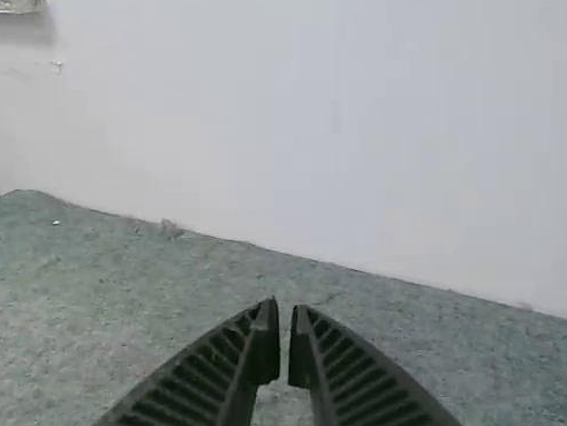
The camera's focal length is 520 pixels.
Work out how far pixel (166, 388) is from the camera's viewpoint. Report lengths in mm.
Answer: I'd say 94 mm.
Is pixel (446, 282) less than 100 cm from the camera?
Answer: yep
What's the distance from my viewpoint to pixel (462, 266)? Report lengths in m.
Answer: About 0.472 m from the camera.
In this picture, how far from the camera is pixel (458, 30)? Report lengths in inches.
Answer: That's 15.6 in.
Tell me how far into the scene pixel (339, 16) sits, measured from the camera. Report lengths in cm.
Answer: I'd say 43.2 cm.
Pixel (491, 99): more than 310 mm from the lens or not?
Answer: yep
